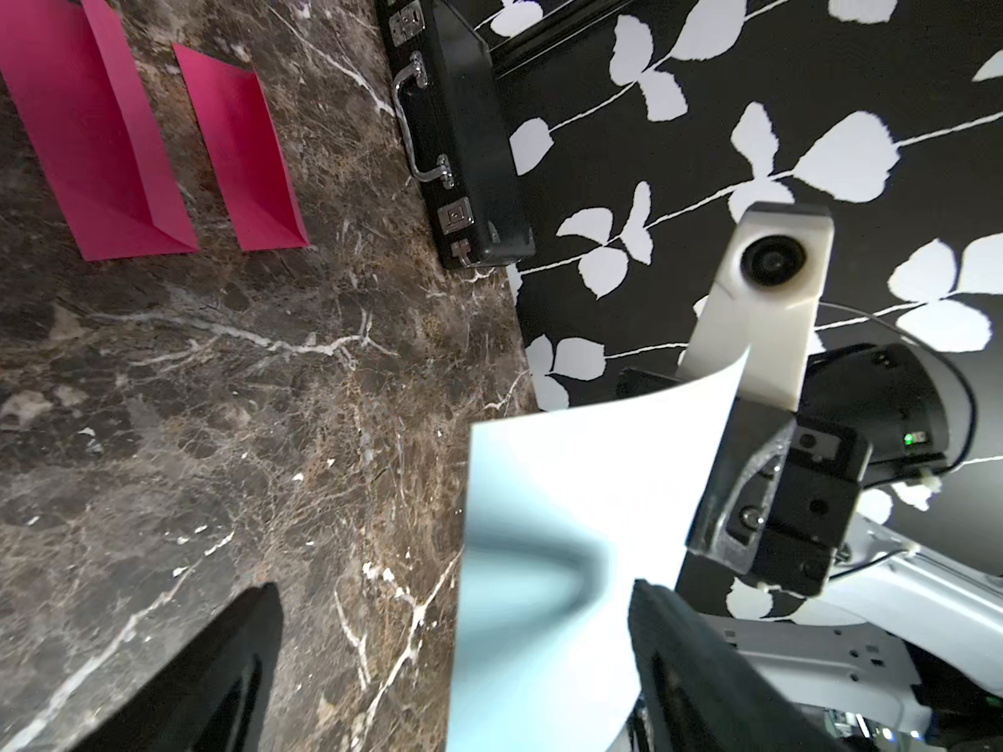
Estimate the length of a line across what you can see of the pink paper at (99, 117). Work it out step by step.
True span ≈ 6.0 cm
Edge pixels: (33, 146), (147, 98)
Apparent span = √((147 − 33)² + (146 − 98)²) = 124 px
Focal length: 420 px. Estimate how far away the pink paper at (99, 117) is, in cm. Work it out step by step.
Distance = focal length × true span ÷ apparent span = 420 × 6.0 ÷ 124 = 20.3 cm
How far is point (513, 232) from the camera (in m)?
0.556
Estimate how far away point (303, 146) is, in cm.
33.0
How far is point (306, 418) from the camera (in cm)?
28.5
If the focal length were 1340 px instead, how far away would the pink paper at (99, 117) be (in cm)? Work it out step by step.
Distance = focal length × true span ÷ apparent span = 1340 × 6.0 ÷ 124 = 64.8 cm
